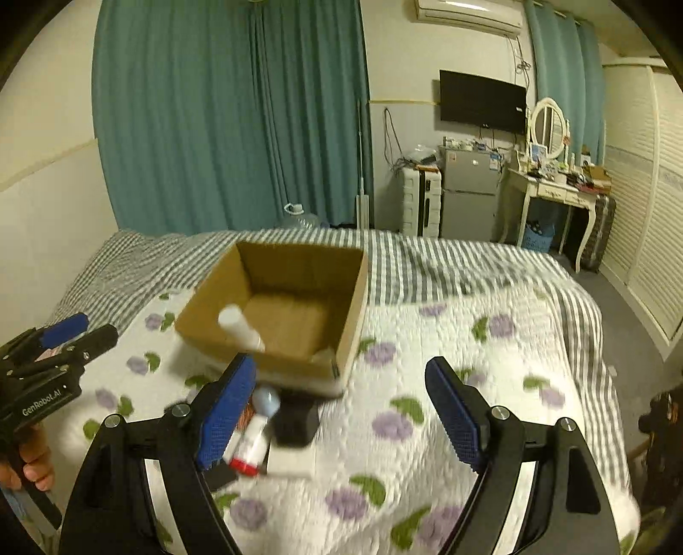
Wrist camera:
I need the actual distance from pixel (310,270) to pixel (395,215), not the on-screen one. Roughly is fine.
194cm
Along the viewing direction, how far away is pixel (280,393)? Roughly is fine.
31cm
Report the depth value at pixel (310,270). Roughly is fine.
42cm
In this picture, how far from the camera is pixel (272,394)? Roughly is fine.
30cm
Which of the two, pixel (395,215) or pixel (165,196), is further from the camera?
Pixel (395,215)
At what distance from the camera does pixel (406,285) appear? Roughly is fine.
46cm
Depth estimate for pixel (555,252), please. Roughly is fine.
180cm
